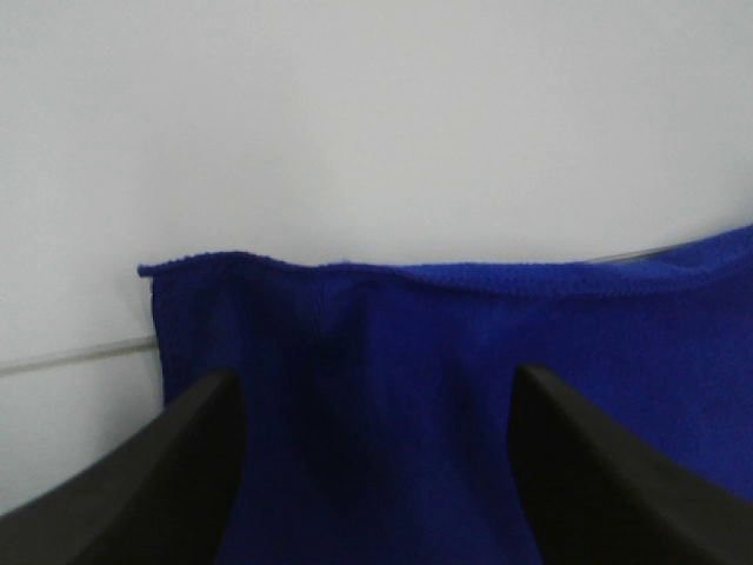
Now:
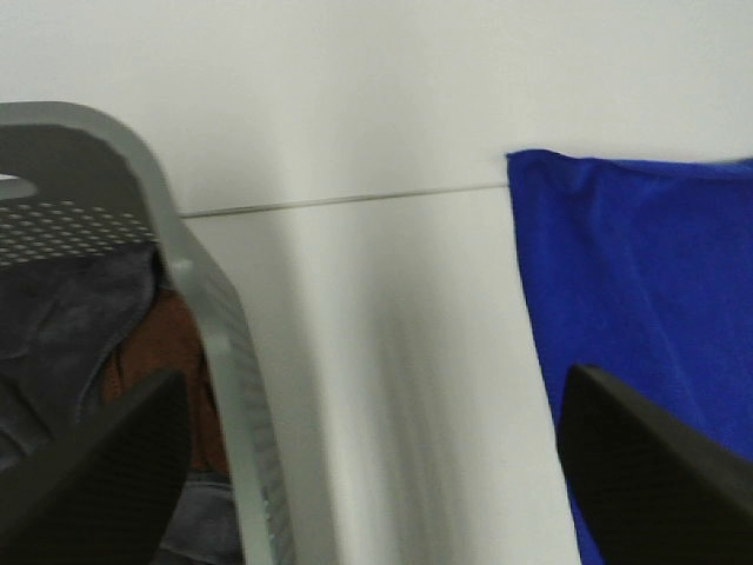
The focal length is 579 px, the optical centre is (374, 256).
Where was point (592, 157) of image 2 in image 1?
[346, 262]
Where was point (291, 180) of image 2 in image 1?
out of view
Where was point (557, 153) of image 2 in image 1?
[266, 259]
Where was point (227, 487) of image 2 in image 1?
out of view
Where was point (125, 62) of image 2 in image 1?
out of view
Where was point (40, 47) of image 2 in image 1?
out of view
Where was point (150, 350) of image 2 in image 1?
out of view
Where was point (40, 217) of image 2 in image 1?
out of view
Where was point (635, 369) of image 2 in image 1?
out of view
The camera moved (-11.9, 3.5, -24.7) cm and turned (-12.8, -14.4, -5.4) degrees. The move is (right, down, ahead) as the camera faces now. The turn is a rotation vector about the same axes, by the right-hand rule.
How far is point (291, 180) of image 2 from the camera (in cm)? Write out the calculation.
Match in image 1: out of view, so can't triangulate
Estimated depth ≈ 41.4 cm
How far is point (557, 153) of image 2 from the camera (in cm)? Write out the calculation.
Match in image 1: (266, 259)
Lens distortion: small
With the camera's turn undone = (266, 259) rotated by (12.8, 14.4, 5.4) degrees = (419, 125)
Parallax in x = 419 − 557 = -138 px
Pixels from centre = 419 − 374 = 45 px
Depth = (focal length × move right − pixels from centre × move ahead) ÷ parallax = (579 × (-11.9) − 45 × (-24.7)) ÷ (-138) = (-6890.1 − (-1111.5)) ÷ (-138) = -5778.6 ÷ (-138) = 41.9 cm
